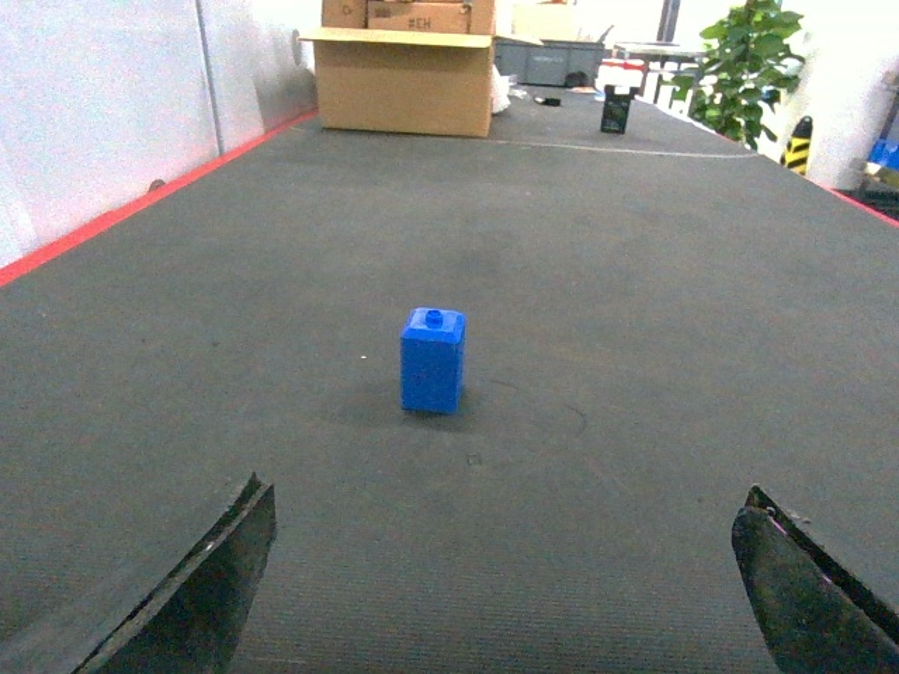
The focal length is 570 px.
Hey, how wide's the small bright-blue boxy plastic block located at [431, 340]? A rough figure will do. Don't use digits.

five centimetres

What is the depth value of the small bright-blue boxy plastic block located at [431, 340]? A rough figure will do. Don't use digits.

forty-two centimetres

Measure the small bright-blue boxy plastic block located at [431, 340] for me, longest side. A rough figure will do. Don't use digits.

eight centimetres

